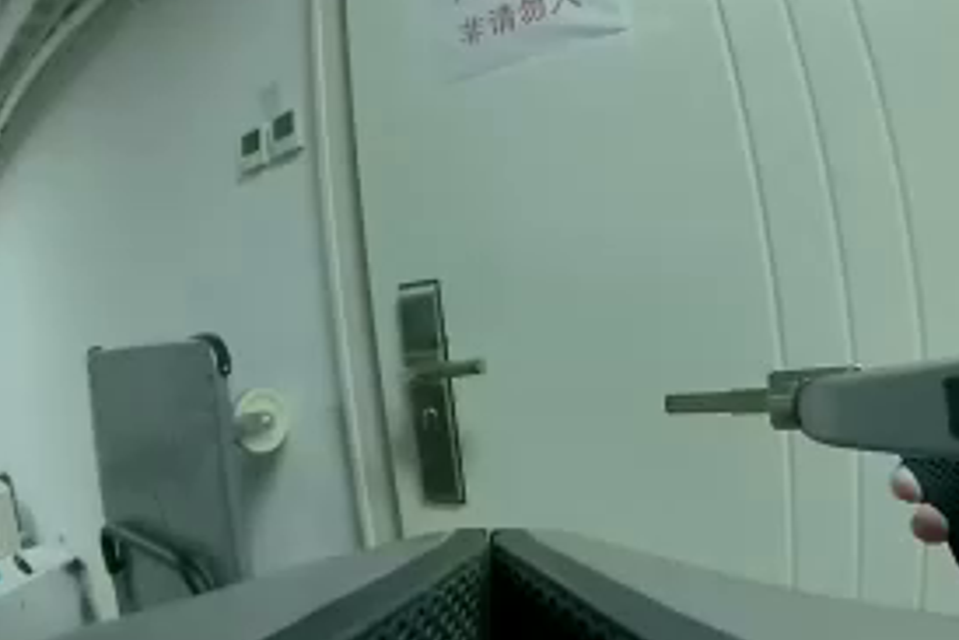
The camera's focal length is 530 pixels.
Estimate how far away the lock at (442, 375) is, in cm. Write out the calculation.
Actual size ≈ 32.2 cm
Edges: (428, 282), (462, 500)
Size in the image = sqrt((462 - 428)^2 + (500 - 282)^2) = 221 px
Depth = focal length * actual size / size in the image = 530 * 32.2 / 221 = 77.2 cm
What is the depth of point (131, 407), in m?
0.990
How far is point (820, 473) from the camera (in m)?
0.520
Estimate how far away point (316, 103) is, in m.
0.921
